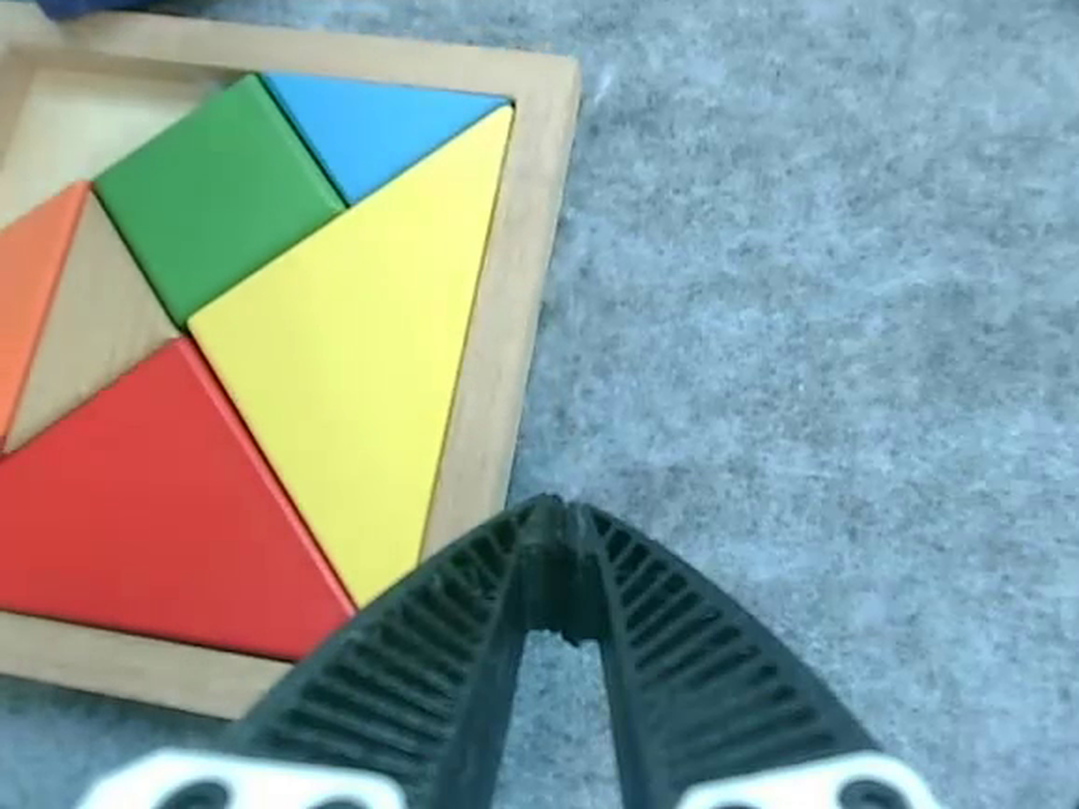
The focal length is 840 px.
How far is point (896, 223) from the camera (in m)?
0.148
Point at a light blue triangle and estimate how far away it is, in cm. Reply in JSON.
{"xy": [376, 122], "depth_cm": 15.1}
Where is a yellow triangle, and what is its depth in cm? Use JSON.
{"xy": [364, 382], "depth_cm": 13.9}
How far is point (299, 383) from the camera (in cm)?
14.0
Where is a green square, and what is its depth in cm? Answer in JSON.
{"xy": [215, 193], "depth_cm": 14.8}
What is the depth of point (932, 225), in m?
0.148
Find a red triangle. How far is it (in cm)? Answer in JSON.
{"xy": [140, 510], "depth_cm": 13.5}
